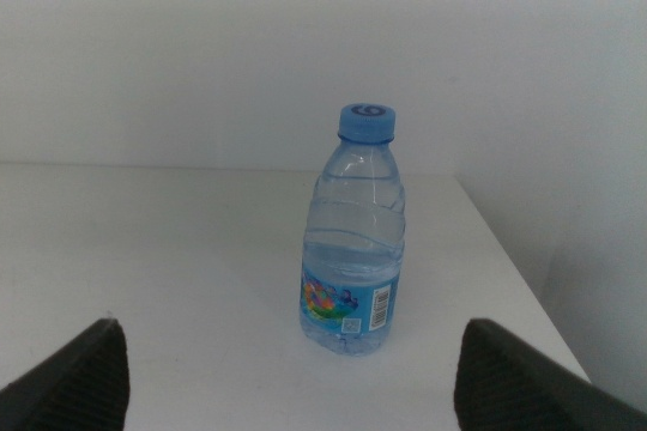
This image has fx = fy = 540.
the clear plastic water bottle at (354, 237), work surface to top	17 cm
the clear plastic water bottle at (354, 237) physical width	6 cm
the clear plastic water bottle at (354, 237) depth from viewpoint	33 cm
